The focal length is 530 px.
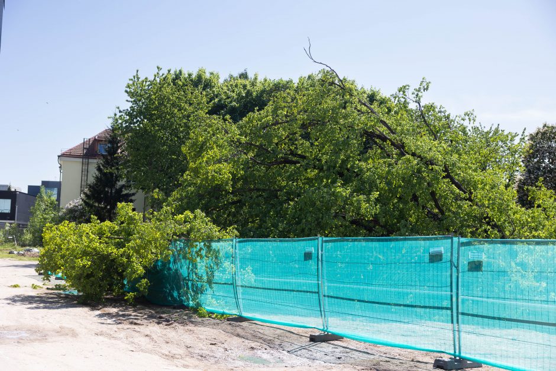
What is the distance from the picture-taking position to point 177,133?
32594mm

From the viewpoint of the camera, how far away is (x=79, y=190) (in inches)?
1934

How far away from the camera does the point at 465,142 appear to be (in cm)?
1558

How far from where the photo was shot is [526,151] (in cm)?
1691

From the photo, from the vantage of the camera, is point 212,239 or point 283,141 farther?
point 283,141

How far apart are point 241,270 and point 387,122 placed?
716 centimetres

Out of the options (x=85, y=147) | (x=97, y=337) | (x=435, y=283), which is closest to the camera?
(x=435, y=283)

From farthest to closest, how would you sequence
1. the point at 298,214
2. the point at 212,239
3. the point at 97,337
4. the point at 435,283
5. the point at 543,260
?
the point at 298,214 > the point at 212,239 > the point at 97,337 > the point at 435,283 > the point at 543,260

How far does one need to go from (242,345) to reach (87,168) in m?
43.7

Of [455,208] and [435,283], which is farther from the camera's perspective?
[455,208]

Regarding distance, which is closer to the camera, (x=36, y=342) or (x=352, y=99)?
(x=36, y=342)

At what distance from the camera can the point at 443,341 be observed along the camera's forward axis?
7.17 m

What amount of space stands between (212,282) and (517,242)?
24.6ft

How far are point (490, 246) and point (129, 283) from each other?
11175 millimetres

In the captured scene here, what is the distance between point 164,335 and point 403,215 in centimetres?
805

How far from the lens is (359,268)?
8570 mm

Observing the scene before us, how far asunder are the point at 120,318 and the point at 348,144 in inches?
311

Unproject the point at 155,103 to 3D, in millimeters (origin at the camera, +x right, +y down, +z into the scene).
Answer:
(-7628, -5110, 33062)

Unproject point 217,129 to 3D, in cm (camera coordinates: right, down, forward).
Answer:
(-210, -194, 1858)

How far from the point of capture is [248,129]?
1848cm

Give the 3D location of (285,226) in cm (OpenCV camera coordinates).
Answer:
(23, 126, 1620)

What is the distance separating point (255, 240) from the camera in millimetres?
11094

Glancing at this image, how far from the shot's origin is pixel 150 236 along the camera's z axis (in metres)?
13.3
